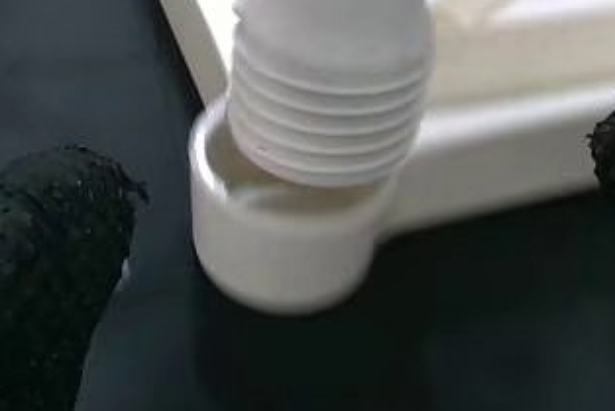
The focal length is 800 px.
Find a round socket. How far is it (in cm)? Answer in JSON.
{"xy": [272, 231], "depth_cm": 18.9}
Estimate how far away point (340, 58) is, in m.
0.151
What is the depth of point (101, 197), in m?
0.092
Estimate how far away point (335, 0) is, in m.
0.147
